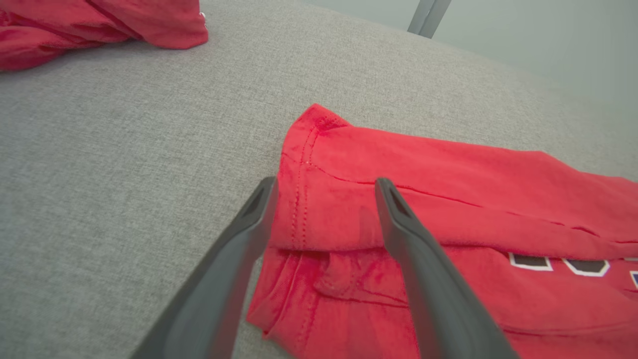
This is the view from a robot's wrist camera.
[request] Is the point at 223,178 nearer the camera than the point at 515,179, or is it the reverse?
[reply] the point at 223,178
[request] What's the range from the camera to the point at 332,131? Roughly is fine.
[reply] ~0.16 m
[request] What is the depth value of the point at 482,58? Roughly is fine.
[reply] ~0.35 m
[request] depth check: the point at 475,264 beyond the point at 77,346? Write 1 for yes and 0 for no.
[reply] 1
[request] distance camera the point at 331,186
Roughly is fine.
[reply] ~0.12 m
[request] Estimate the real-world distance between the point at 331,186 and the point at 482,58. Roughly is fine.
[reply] ~0.37 m
